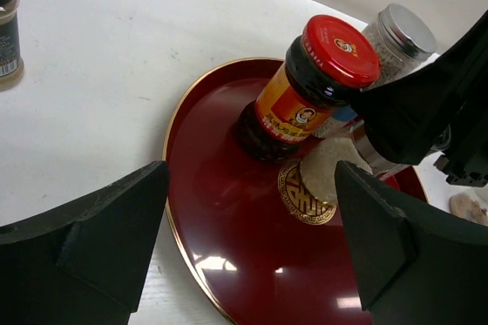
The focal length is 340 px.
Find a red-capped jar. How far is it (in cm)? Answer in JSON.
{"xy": [332, 63], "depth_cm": 22.7}
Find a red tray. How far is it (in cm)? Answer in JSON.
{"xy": [264, 250], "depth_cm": 28.2}
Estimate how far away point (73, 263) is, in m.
0.076
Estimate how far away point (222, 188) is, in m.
0.293
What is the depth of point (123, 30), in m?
0.337
